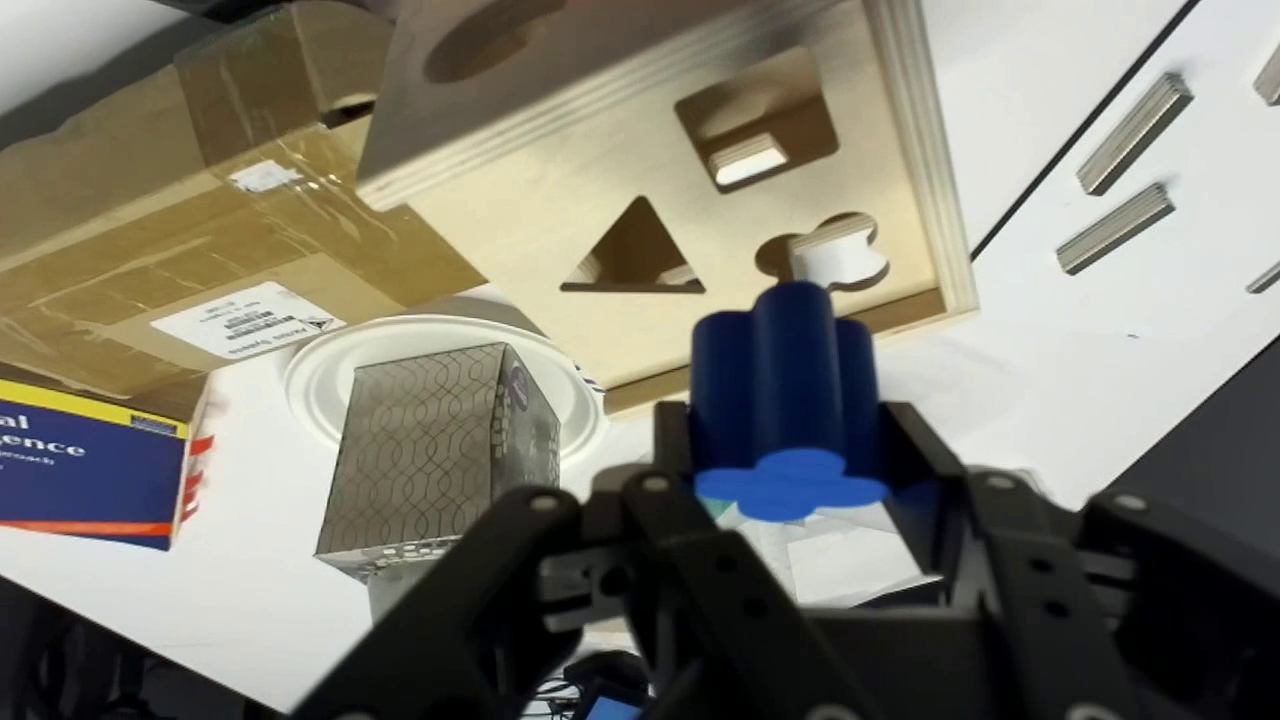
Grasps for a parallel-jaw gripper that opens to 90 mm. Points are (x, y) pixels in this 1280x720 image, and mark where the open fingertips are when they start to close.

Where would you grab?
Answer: [[1074, 210], [1137, 247]]

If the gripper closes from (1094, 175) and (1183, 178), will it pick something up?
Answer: No

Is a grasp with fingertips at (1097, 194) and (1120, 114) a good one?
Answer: No

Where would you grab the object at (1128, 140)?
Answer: [[1074, 195], [1205, 65]]

